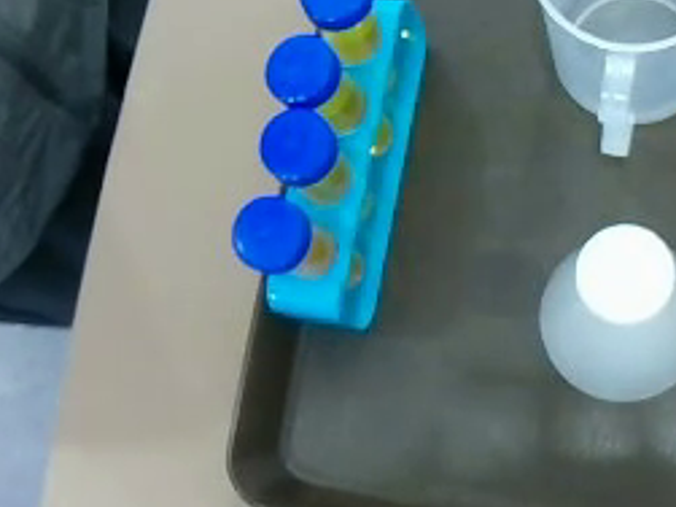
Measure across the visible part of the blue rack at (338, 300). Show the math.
Real size ≈ 17.3 cm
Edge pixels: (312, 323), (403, 1)
Apparent size = √((403 - 312)² + (323 - 1)²) = 335 px
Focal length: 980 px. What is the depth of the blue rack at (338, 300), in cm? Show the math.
Distance from the camera = focal length · real size / apparent size = 980 · 17.3 / 335 = 50.6 cm
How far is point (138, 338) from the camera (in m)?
0.56
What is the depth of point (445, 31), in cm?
55.2
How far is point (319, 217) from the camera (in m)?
0.48
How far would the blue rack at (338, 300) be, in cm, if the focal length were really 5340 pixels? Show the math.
Distance from the camera = focal length · real size / apparent size = 5340 · 17.3 / 335 = 275.8 cm
